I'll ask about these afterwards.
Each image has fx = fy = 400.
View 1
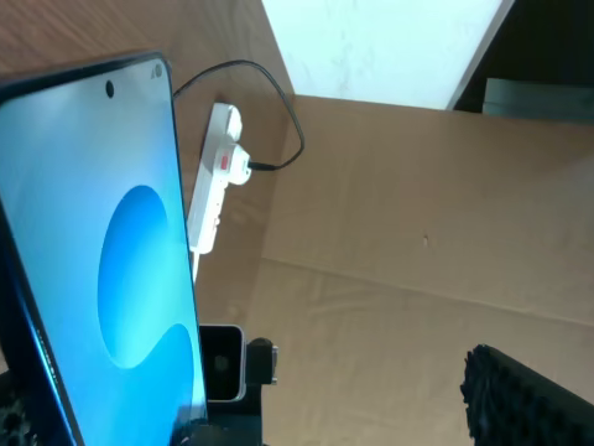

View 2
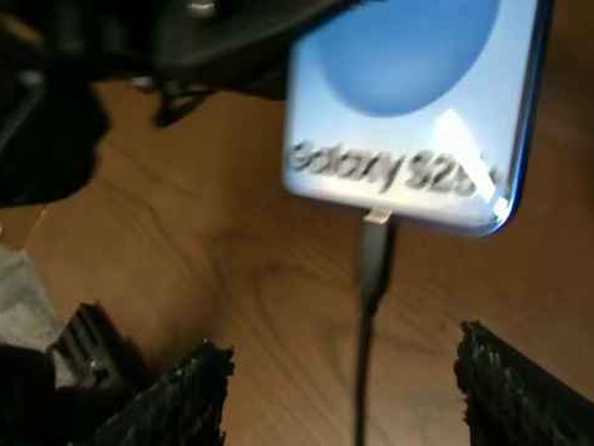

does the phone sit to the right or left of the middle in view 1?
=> left
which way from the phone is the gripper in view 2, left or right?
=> left
